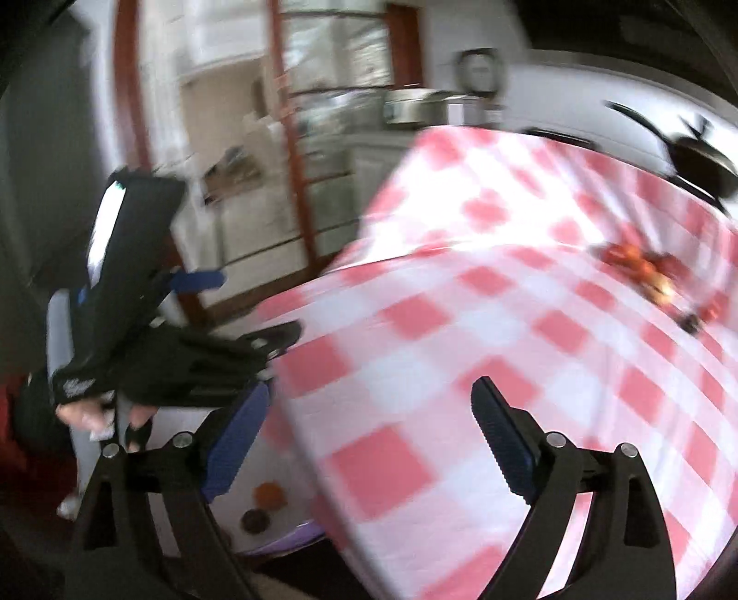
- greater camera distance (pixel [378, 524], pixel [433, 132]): pixel [433, 132]
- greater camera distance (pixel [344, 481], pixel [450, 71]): pixel [450, 71]
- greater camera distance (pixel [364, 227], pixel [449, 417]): pixel [364, 227]
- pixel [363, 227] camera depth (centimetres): 37
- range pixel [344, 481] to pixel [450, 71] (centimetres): 161
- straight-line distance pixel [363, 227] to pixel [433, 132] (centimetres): 18
